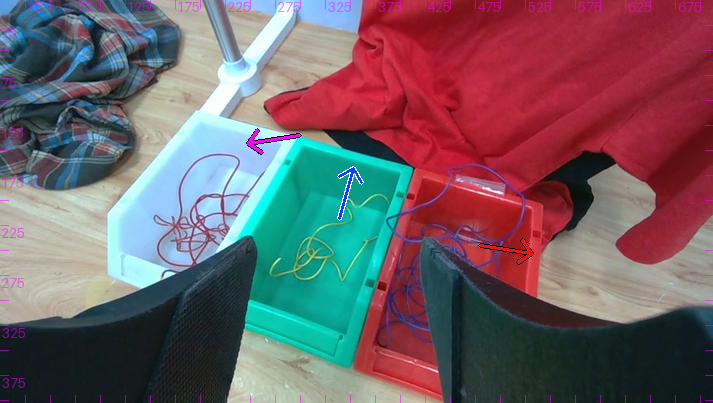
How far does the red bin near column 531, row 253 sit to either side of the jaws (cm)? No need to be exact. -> 15 centimetres right
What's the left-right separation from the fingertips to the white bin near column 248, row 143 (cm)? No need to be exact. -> 10 centimetres left
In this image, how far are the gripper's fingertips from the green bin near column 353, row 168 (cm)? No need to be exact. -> 22 centimetres
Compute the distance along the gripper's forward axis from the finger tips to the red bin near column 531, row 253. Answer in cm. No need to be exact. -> 8 centimetres
